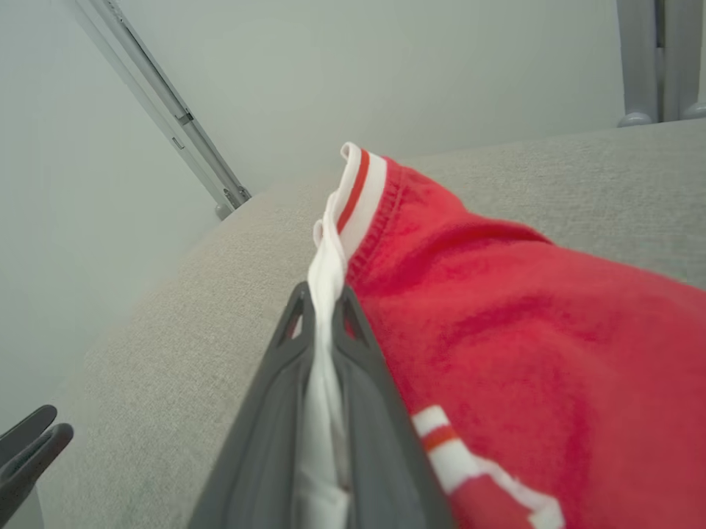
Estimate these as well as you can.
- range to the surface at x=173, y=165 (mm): 923
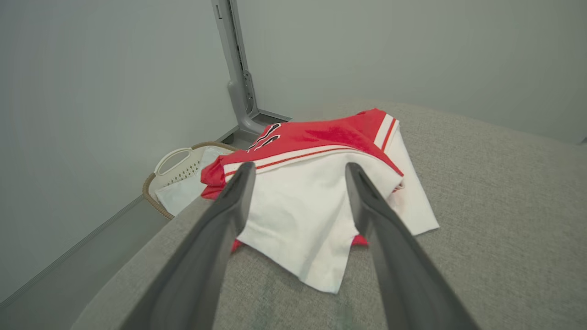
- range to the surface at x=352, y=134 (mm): 211
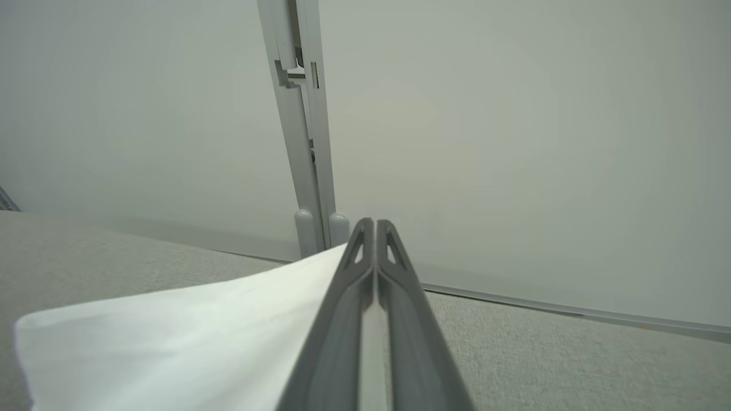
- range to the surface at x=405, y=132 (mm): 418
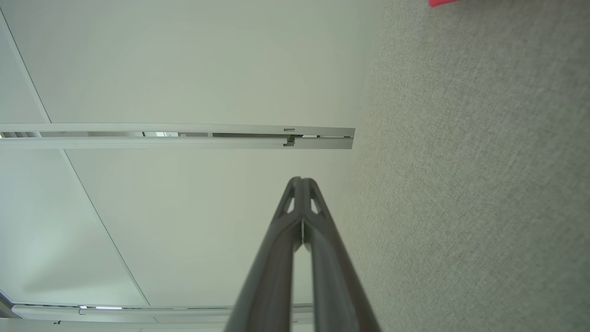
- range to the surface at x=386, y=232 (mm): 283
